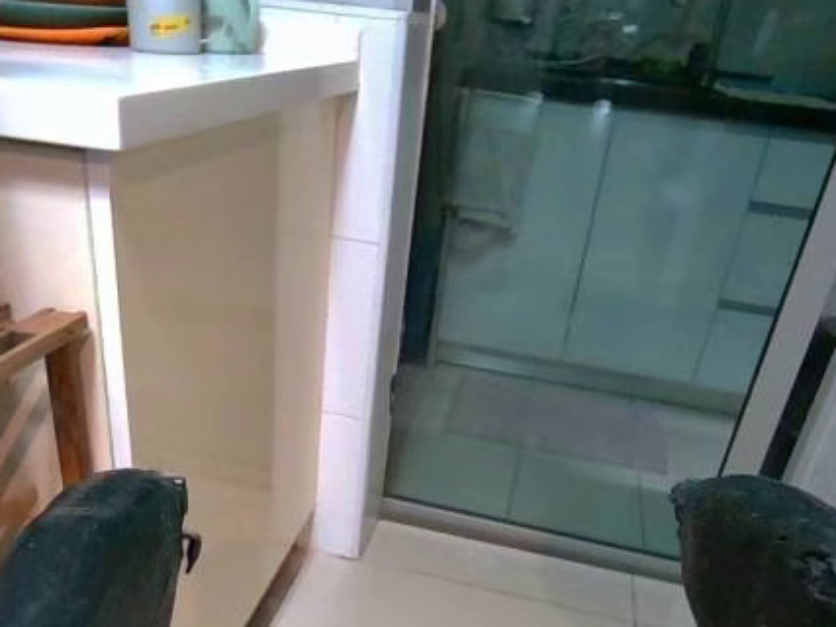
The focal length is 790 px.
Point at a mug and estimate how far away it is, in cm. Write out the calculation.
Location: (230, 0)
Endpoints: (204, 15), (259, 15)
Apparent size = 259 - 204 = 55 px
Physical size ≈ 6.5 cm
Distance from the camera = focal length × physical size / apparent size = 790 × 6.5 / 55 = 93.4 cm
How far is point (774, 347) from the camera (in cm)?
114.3
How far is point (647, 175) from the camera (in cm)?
111.9
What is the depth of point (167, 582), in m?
0.09
